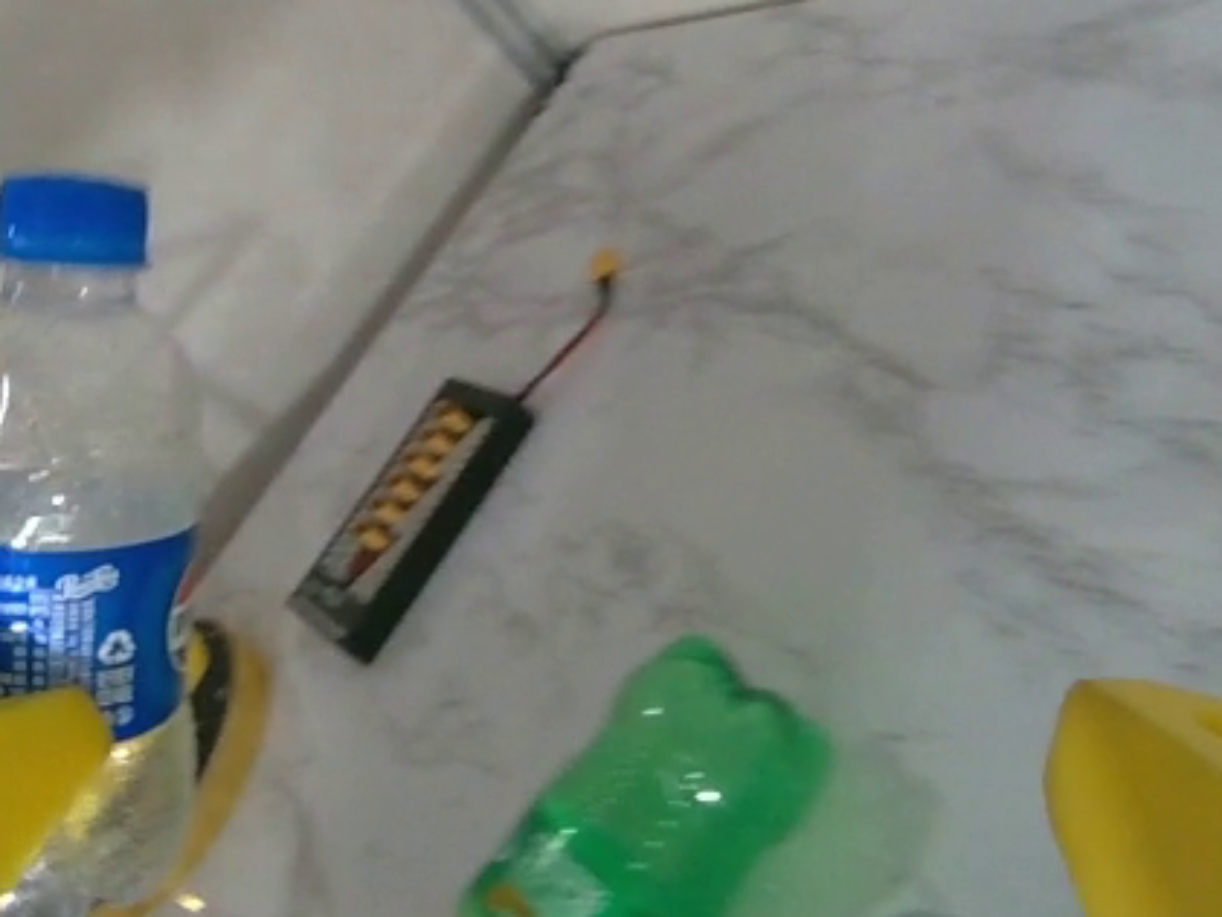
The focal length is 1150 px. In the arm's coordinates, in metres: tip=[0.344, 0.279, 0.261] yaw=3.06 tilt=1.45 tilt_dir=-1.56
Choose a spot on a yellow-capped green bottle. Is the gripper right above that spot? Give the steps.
Yellow-capped green bottle: pixel (613, 880)
Going straight down, the gripper lands: below the picture
Offset right in the picture: about -0.109 m
Offset up in the picture: about 0.107 m
Picture right, in the arm's axes = (cos(yaw), sin(yaw)) = (cos(3.06), sin(3.06)) = (-0.997, 0.082)
Picture up, in the arm's axes = (-sin(yaw), cos(yaw)) = (-0.082, -0.997)
Move = offset right * picture right + offset up * picture up = -0.109 * (-0.997, 0.082) + 0.107 * (-0.082, -0.997) = (0.100, -0.116) m
Goal = tip + move = (0.344, 0.279) + (0.100, -0.116) = (0.444, 0.163) m
Length of the move = sqrt(0.100^2 + (-0.116)^2) = 0.153 m
Lined up (within 0.02 m)? 0.153 >= 0.02, so no
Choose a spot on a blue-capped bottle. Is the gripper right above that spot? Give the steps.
Blue-capped bottle: pixel (53, 459)
Going straight down, the gripper lands: below the picture
Offset right in the picture: about -0.107 m
Offset up in the picture: about 0.108 m
Picture right, in the arm's axes = (cos(yaw), sin(yaw)) = (cos(3.06), sin(3.06)) = (-0.997, 0.082)
Picture up, in the arm's axes = (-sin(yaw), cos(yaw)) = (-0.082, -0.997)
Move = offset right * picture right + offset up * picture up = -0.107 * (-0.997, 0.082) + 0.108 * (-0.082, -0.997) = (0.098, -0.116) m
Goal = tip + move = (0.344, 0.279) + (0.098, -0.116) = (0.442, 0.163) m
Length of the move = sqrt(0.098^2 + (-0.116)^2) = 0.152 m
Lined up (within 0.02 m)? 0.152 >= 0.02, so no
